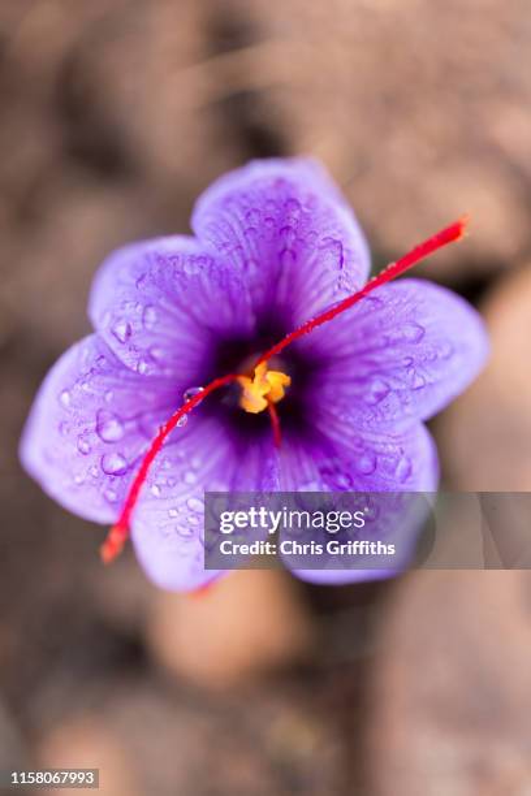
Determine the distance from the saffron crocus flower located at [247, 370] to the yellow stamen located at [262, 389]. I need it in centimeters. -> 0.9
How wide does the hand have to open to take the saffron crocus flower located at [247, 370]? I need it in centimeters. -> 5.0
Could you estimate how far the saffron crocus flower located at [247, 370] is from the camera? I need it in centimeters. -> 14.1
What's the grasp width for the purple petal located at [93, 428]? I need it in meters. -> 0.016
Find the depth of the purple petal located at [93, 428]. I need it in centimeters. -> 12.8
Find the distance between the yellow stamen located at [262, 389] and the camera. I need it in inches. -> 5.2
